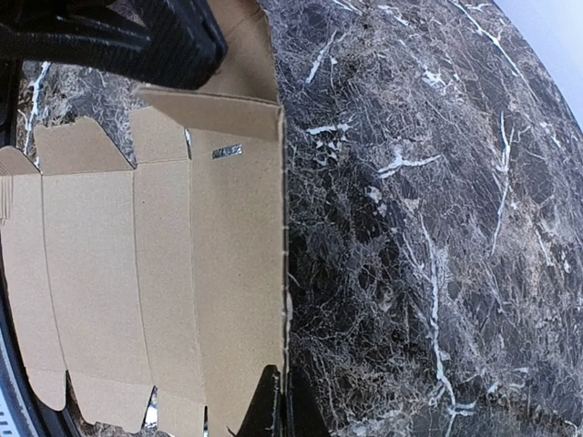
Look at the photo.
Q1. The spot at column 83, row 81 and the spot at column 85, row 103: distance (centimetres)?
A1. about 3.3 cm

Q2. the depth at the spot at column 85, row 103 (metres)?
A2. about 0.267 m

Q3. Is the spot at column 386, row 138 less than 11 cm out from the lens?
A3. nope

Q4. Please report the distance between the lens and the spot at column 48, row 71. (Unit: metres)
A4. about 0.277 m

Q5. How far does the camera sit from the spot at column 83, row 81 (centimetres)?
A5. about 27.3 cm

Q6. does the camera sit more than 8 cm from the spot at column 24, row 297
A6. yep

